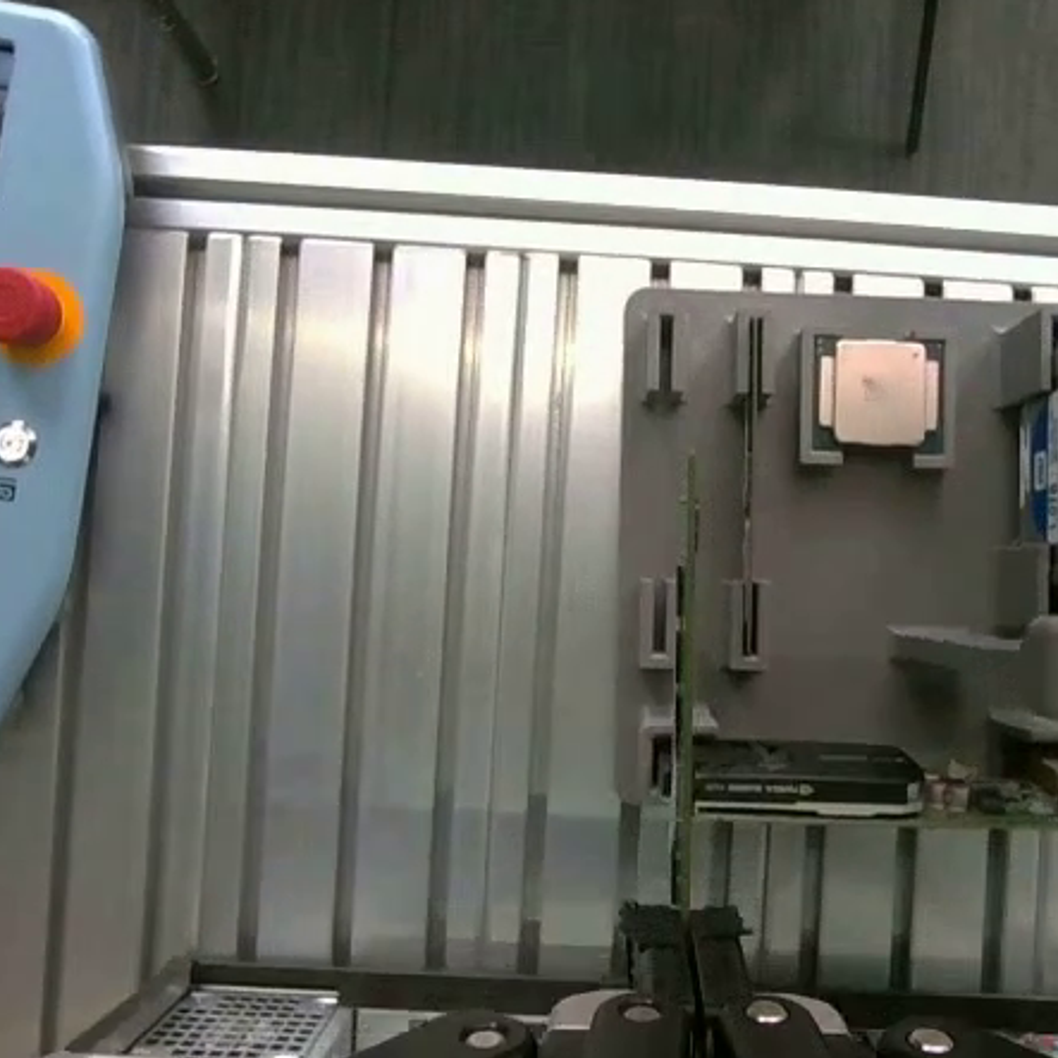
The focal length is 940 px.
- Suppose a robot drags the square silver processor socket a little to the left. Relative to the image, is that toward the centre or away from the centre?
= toward the centre
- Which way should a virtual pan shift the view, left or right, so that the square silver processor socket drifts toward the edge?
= left
